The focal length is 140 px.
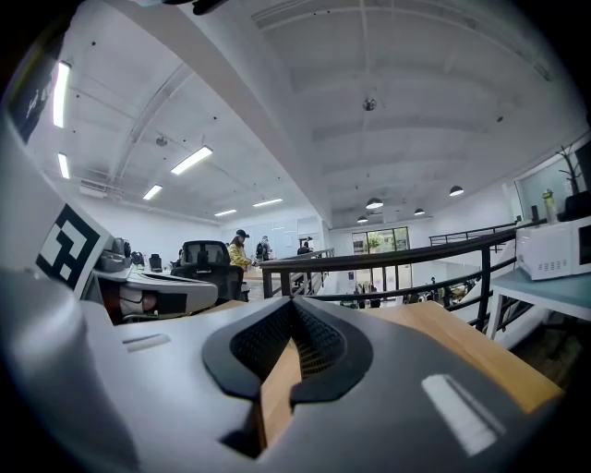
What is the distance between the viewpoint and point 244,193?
571.9 cm

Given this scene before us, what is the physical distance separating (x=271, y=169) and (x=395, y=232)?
19.857 ft

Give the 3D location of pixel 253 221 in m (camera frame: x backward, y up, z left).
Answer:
(-6.053, 0.531, 1.835)

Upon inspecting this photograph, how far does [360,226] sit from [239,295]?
21.123 feet

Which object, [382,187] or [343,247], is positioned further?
[343,247]

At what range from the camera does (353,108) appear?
84.04 inches

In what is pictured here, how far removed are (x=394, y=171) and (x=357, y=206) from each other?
8.177 feet

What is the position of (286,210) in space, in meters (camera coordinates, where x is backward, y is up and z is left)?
(-5.841, 0.976, 0.337)

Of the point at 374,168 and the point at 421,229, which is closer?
the point at 374,168

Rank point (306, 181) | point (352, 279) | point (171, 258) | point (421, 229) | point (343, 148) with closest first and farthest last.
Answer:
point (306, 181)
point (343, 148)
point (171, 258)
point (421, 229)
point (352, 279)

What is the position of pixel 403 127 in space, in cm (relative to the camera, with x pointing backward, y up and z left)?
(-237.5, 258.2, -263.4)

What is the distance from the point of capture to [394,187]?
519.9cm

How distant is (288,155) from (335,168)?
10.645ft

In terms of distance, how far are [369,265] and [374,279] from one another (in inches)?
314.95

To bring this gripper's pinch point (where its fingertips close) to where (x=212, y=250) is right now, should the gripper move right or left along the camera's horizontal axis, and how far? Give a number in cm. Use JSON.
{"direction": "left", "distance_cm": 55.9}

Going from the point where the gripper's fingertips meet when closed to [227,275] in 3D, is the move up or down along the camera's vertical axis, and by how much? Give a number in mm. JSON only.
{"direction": "down", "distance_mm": 253}

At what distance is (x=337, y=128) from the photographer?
2.706 meters

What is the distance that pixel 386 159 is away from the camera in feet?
11.989

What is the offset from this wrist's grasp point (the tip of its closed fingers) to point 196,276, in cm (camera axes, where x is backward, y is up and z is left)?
(-70.0, -24.2, 65.8)

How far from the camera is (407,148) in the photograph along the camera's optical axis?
10.010ft

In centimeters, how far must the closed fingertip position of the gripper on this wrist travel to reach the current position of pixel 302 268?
75.1

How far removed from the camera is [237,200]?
611.2cm

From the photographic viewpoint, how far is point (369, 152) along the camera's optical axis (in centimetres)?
345.0

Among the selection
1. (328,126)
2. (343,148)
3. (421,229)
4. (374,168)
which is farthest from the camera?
(421,229)

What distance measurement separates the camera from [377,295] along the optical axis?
0.719m

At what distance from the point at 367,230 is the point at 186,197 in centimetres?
840.3

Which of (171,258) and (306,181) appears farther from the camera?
(171,258)
